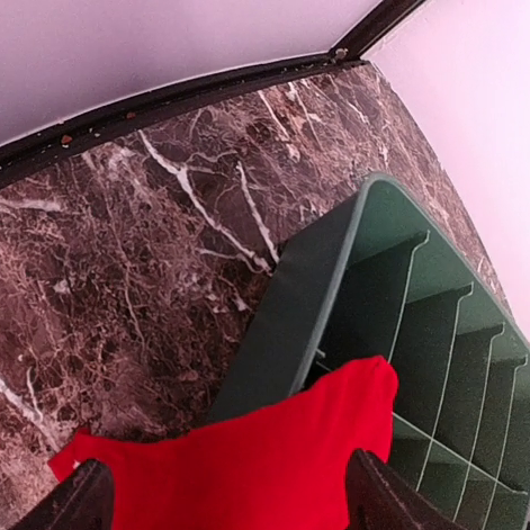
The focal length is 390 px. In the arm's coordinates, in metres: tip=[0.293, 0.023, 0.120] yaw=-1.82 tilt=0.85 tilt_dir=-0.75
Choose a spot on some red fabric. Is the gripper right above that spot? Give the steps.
Red fabric: pixel (259, 475)
Where the gripper would land: (164, 448)
Gap right in the image: about 0.026 m
Gap up in the image: about -0.008 m
Image right, in the arm's axes = (cos(yaw), sin(yaw)) = (cos(-1.82), sin(-1.82)) = (-0.247, -0.969)
Image up, in the arm's axes = (-sin(yaw), cos(yaw)) = (0.969, -0.247)
Move = gap right * image right + gap up * image up = 0.026 * (-0.247, -0.969) + (-0.008) * (0.969, -0.247) = (-0.014, -0.023) m
New position = tip + move = (0.293, 0.023) + (-0.014, -0.023) = (0.279, 0.000) m
Length of the move = sqrt((-0.014)^2 + (-0.023)^2) = 0.027 m
Lined up (within 0.02 m)? 0.027 >= 0.02, so no
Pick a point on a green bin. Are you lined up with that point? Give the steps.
Green bin: pixel (369, 281)
Where the gripper would land: (164, 448)
Gap right in the image: about 0.144 m
Gap up in the image: about 0.086 m
Image right, in the arm's axes = (cos(yaw), sin(yaw)) = (cos(-1.82), sin(-1.82)) = (-0.247, -0.969)
Image up, in the arm's axes = (-sin(yaw), cos(yaw)) = (0.969, -0.247)
Move = gap right * image right + gap up * image up = 0.144 * (-0.247, -0.969) + 0.086 * (0.969, -0.247) = (0.048, -0.161) m
New position = tip + move = (0.293, 0.023) + (0.048, -0.161) = (0.341, -0.138) m
Length of the move = sqrt(0.048^2 + (-0.161)^2) = 0.168 m
Lined up (within 0.02 m)? 0.168 >= 0.02, so no
